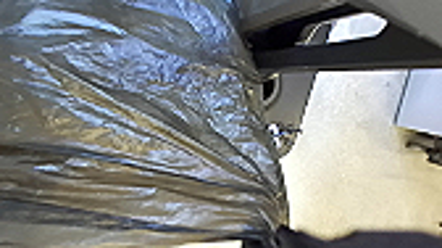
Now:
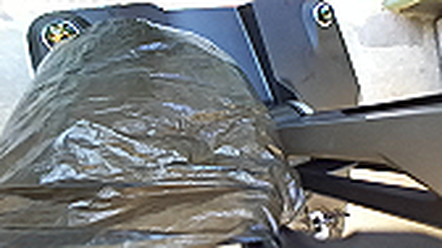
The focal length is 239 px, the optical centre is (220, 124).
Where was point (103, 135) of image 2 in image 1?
out of view
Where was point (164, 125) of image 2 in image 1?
out of view
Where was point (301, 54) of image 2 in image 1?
out of view
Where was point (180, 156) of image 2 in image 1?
out of view
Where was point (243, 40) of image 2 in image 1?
out of view
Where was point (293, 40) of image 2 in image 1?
out of view
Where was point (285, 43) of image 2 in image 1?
out of view
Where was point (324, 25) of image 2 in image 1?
out of view
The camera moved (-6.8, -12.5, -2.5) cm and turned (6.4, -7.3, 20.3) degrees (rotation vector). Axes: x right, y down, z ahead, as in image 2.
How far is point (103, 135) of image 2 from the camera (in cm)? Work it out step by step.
Match in image 1: out of view, so can't triangulate
Depth ≈ 13.4 cm
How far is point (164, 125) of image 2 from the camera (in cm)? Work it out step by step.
Match in image 1: out of view, so can't triangulate
Depth ≈ 14.3 cm
